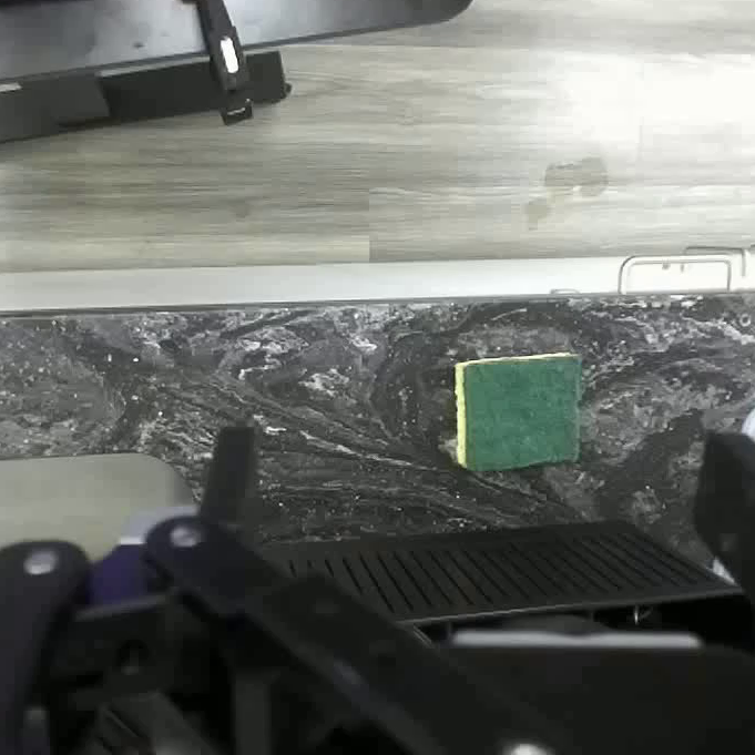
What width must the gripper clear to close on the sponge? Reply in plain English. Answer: A gripper closing on the sponge needs an opening of about 8.6 cm.
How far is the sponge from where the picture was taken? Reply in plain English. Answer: The image puts the sponge at a depth of 53.7 cm.
